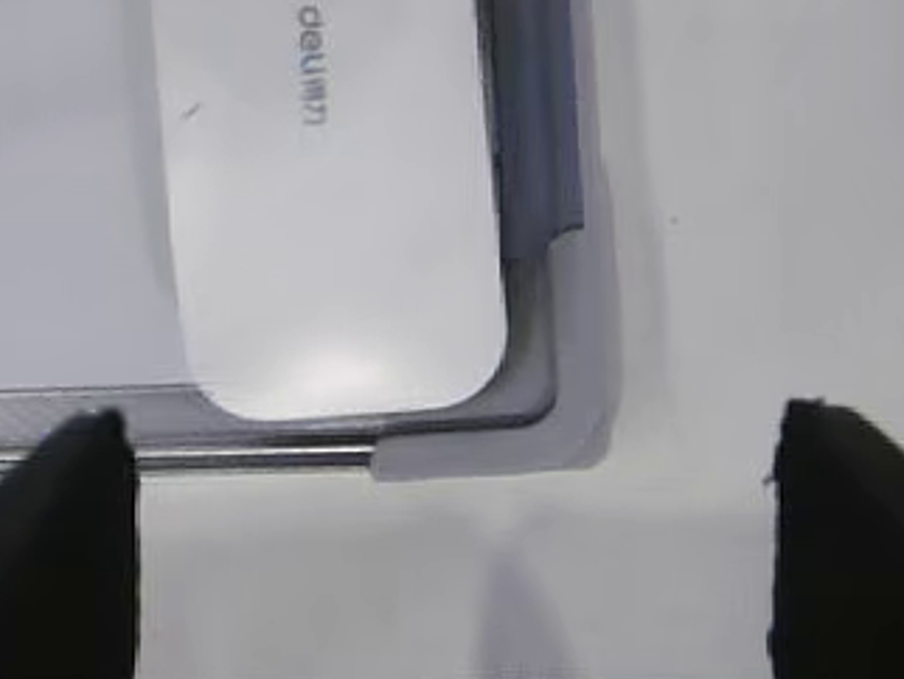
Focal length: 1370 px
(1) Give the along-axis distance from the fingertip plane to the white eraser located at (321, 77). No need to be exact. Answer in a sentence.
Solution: Looking down the gripper's axis, the fingertips are behind the white eraser located at (321, 77) by 14 cm.
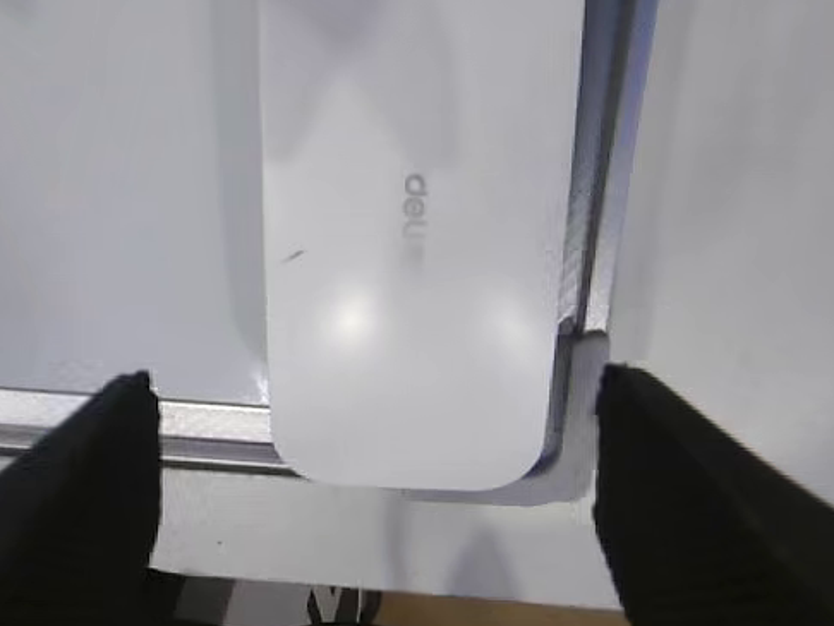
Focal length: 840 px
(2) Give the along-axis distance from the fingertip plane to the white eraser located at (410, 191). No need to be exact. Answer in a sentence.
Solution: Looking down the gripper's axis, the fingertips are behind the white eraser located at (410, 191) by 5 cm.
